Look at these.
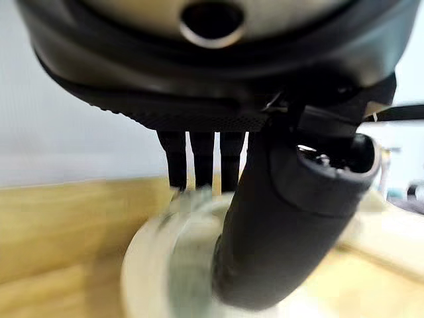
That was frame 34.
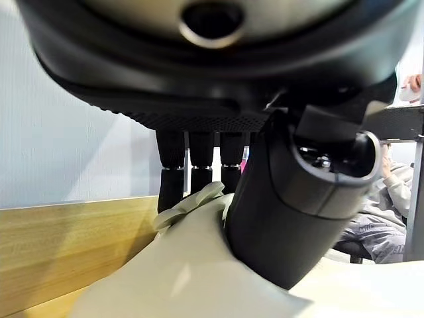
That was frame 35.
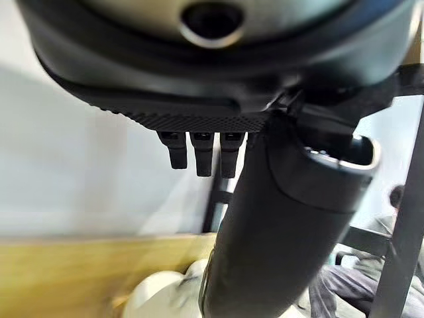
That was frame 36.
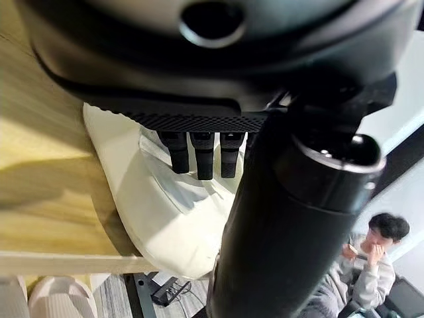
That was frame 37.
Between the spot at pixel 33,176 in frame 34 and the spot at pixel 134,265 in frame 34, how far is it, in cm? 14.9 cm or so.
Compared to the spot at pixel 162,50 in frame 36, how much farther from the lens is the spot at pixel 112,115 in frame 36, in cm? Roughly 21.2 cm.
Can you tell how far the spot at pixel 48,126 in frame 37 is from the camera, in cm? Roughly 15.6 cm from the viewpoint.
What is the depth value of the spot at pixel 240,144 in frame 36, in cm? Roughly 14.7 cm.
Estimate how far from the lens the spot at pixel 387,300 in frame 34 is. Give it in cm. Around 14.4 cm.
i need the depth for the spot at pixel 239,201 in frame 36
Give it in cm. Looks like 6.9 cm.
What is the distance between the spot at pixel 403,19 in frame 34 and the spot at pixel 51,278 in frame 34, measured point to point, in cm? ~25.6 cm
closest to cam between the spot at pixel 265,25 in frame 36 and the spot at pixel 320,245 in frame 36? The spot at pixel 265,25 in frame 36 is closest.
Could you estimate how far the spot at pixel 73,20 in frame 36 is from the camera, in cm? That's 4.0 cm.
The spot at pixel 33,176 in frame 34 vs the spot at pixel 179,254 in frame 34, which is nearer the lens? That would be the spot at pixel 179,254 in frame 34.
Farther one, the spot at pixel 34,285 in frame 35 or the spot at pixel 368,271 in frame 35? My answer is the spot at pixel 34,285 in frame 35.
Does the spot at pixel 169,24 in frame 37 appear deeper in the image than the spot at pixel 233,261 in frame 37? no
